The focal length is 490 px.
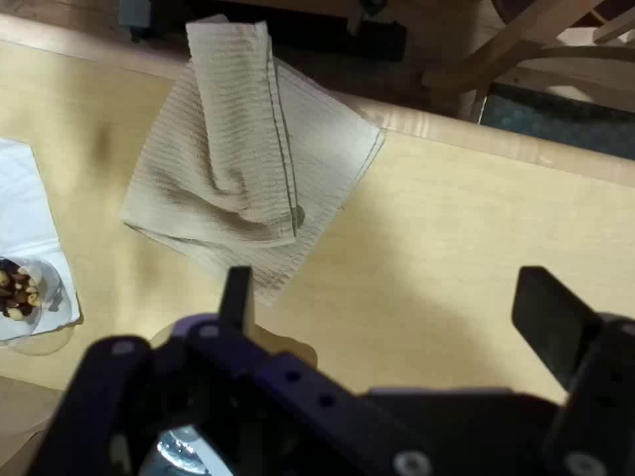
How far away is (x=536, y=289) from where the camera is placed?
152mm

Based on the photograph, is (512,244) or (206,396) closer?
(206,396)

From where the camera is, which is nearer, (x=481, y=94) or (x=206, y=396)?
(x=206, y=396)

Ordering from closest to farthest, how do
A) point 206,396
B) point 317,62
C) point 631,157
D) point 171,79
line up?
point 206,396 → point 171,79 → point 631,157 → point 317,62

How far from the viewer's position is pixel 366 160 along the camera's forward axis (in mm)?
474

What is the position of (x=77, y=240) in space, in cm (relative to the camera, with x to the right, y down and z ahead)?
(-25.0, 0.2, 49.4)

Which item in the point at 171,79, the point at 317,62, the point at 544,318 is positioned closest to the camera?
the point at 544,318

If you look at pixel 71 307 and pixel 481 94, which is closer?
pixel 71 307

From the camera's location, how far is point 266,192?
46.8 cm

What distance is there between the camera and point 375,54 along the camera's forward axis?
3.989 feet

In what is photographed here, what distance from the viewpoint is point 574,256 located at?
0.495 meters

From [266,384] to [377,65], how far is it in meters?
1.241

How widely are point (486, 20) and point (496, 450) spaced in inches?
52.10

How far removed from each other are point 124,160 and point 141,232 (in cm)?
7.4

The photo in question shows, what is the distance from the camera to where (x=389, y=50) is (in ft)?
3.978

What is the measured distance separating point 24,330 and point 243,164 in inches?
11.59

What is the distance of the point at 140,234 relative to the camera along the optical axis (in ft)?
1.614

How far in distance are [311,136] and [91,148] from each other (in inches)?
8.76

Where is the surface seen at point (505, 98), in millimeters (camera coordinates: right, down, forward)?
(298, -222, 787)

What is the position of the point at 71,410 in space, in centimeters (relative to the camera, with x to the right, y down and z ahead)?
(-4.5, 3.2, 8.8)

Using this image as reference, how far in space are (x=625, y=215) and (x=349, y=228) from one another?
0.268 metres

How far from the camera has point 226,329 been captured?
11.7cm

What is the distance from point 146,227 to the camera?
475mm
